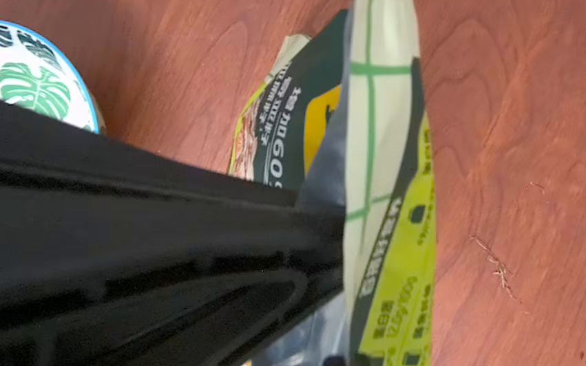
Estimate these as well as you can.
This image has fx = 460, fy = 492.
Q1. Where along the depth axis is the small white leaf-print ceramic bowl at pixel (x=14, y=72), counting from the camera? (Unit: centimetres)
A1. 28.9

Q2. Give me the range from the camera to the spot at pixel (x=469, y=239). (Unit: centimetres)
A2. 27.4

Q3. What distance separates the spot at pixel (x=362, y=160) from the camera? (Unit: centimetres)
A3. 8.9

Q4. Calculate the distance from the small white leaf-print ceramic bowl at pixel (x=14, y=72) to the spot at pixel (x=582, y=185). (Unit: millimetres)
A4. 339

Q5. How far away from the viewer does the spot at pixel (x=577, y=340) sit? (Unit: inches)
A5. 10.6

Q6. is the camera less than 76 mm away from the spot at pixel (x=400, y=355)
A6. No

